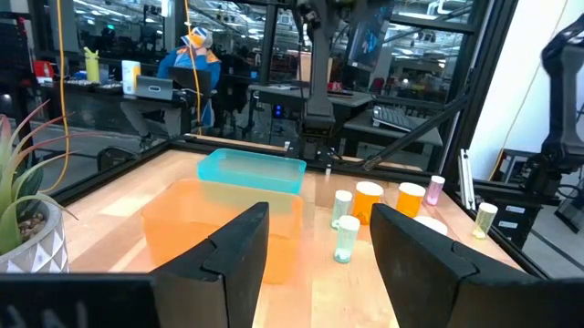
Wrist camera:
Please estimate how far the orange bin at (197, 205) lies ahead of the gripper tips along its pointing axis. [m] The orange bin at (197, 205): 0.305 m.
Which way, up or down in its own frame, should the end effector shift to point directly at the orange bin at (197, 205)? For pointing at the orange bin at (197, 205), the required vertical shift in the tool frame is down.
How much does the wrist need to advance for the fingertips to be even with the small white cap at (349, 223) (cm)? Looks like 25.0 cm.
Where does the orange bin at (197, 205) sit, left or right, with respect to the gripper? My answer: left.
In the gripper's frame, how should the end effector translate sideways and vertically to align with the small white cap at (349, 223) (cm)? Move the gripper 6.3 cm to the right and 15.2 cm down.
